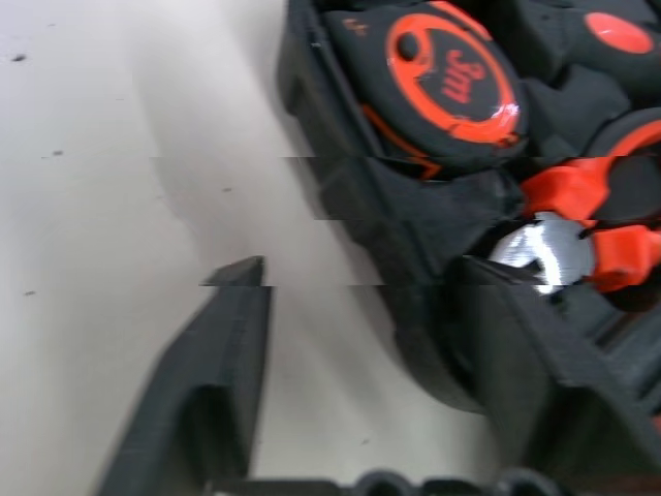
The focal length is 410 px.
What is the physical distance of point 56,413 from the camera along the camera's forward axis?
0.08 m

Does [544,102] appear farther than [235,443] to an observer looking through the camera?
Yes

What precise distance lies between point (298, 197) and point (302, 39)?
0.04 meters

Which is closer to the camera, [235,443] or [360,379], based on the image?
[235,443]

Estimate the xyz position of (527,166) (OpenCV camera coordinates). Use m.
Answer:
(0.061, -0.026, 0.127)

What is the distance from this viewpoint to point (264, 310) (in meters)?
0.10

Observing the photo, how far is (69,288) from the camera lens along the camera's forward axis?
0.303 ft

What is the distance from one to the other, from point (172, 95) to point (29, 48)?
37mm

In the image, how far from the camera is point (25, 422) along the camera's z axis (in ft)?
0.27

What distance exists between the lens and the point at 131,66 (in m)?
0.11

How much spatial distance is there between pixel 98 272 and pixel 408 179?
0.262ft

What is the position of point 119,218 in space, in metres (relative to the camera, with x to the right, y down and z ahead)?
(-0.052, -0.008, 0.101)

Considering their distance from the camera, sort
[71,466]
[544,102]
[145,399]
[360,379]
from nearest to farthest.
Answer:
1. [145,399]
2. [71,466]
3. [360,379]
4. [544,102]

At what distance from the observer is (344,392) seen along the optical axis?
0.11 metres

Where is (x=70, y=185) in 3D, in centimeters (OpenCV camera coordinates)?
(-6.4, -1.6, 9.9)

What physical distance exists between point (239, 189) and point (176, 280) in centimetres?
3.2

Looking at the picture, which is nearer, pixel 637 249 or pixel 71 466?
pixel 71 466

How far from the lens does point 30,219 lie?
94mm

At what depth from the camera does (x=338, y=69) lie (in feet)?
0.35

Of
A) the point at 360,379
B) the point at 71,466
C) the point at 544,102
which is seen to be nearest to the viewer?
the point at 71,466

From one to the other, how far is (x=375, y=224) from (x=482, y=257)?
3.0 centimetres

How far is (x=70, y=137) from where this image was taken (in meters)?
0.10

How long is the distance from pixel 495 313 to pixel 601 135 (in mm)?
94
